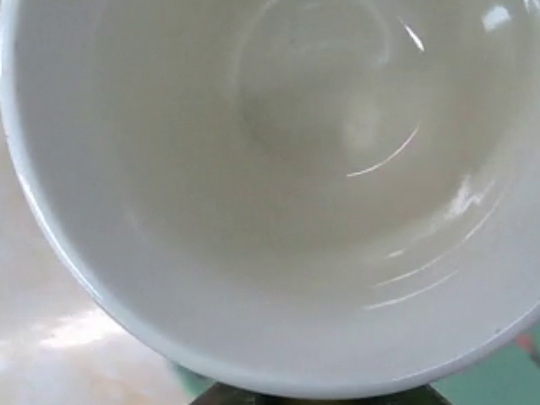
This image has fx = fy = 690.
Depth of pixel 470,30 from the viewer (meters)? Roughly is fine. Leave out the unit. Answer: 0.13
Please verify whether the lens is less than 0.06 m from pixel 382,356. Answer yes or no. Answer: no
